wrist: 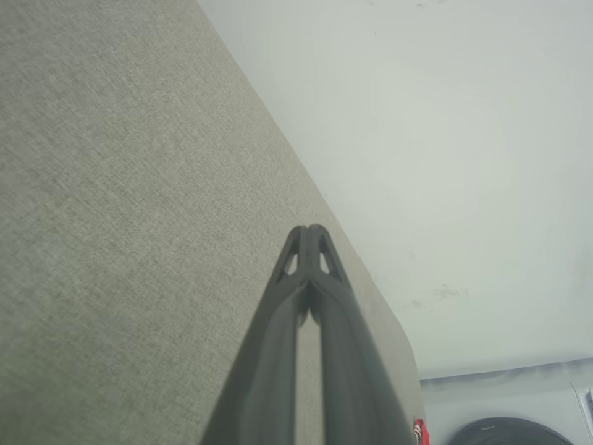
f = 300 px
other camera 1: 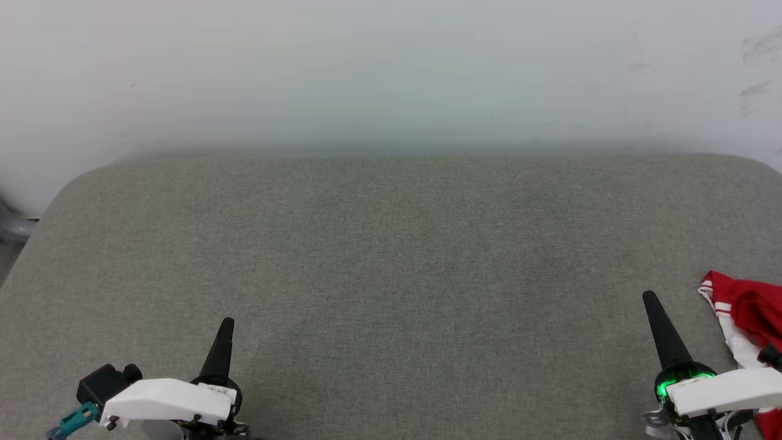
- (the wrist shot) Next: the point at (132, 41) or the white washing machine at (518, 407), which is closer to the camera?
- The point at (132, 41)
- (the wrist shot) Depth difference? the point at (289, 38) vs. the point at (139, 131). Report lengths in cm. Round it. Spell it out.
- Thirty-two centimetres
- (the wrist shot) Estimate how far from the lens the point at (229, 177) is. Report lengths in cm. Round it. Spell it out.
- Twenty-seven centimetres
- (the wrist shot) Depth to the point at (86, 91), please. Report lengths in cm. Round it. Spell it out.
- Eighteen centimetres
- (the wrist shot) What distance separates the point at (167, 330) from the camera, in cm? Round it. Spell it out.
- Eighteen centimetres
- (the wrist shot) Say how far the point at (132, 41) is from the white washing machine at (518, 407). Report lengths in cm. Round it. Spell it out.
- One hundred thirty-seven centimetres
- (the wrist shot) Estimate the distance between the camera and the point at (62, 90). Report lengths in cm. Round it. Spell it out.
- Seventeen centimetres
